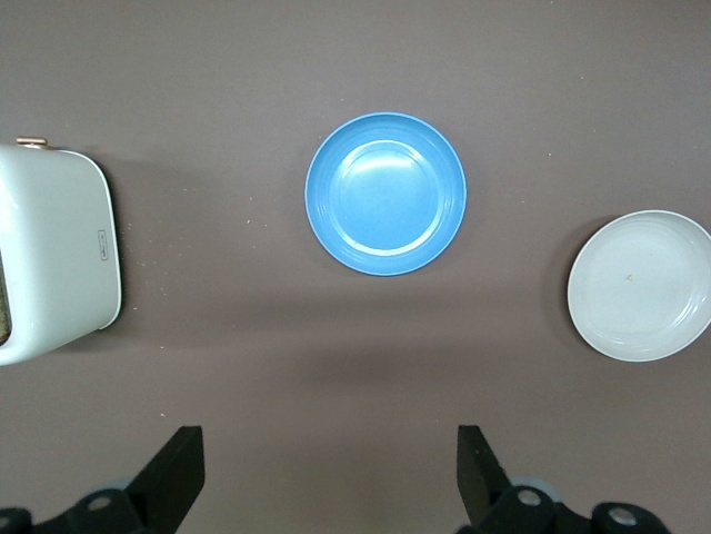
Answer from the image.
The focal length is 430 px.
Write the position of the white toaster relative to the camera as x, y, z, in millimetres, using the axes x right, y down, z forward. [-316, 7, 451]
